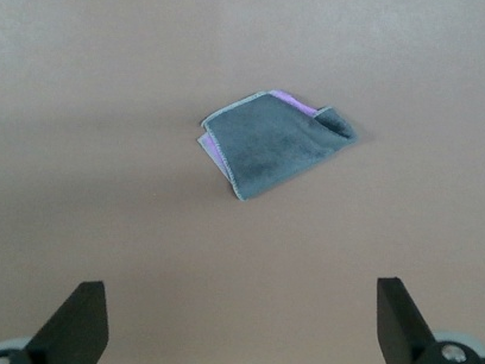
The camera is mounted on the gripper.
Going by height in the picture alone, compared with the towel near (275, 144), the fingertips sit lower.
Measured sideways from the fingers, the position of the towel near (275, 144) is 16 millimetres to the right.
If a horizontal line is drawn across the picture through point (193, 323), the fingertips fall above it.
